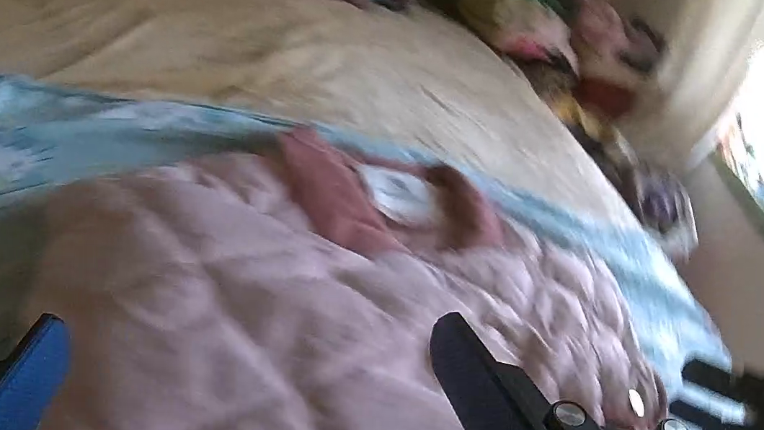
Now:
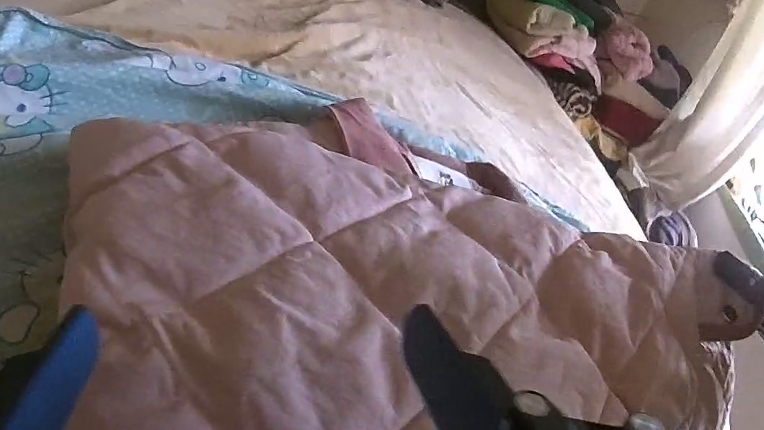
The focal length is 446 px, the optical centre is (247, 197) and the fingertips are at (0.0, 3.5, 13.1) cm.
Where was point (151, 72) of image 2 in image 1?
[123, 122]
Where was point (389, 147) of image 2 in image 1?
[335, 165]
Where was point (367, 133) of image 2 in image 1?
[314, 154]
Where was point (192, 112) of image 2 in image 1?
[161, 152]
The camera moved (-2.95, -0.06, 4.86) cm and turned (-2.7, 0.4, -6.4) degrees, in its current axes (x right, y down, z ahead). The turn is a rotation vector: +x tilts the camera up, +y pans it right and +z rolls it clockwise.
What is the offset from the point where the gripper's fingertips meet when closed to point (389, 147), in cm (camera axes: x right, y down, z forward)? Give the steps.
In image 1: (335, 165)
Lens distortion: too large to triangulate
Depth by eye ≈ 31.0 cm
Right of the camera ≈ 10.3 cm
Down from the camera ≈ -3.6 cm
From the fingertips = (right, down, depth) − fingertips = (10.3, -3.6, 31.0) − (0.0, 3.5, 13.1) = (10.3, -7.1, 17.9) cm
Between the fingers? no
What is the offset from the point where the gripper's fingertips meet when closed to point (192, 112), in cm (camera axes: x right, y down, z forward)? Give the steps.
In image 1: (161, 152)
Lens distortion: small
Corrected for the turn = (161, 152) rotated by (2.7, -0.4, 6.4) degrees = (164, 121)
Disparity in x = 164 − 192 = -28 px
Pixels from centre = 164 − 247 = -83 px
Depth = (focal length × move right − pixels from centre × move ahead) ÷ disparity = (446 × (-2.95) − (-83) × 4.86) ÷ (-28) = (-1315.7 − (-403.38)) ÷ (-28) = -912.32 ÷ (-28) = 32.6 cm
Right of the camera ≈ -4.2 cm
Down from the camera ≈ -6.4 cm
From the fingertips = (right, down, depth) − fingertips = (-4.2, -6.4, 32.6) − (0.0, 3.5, 13.1) = (-4.2, -9.9, 19.5) cm
Between the fingers? no
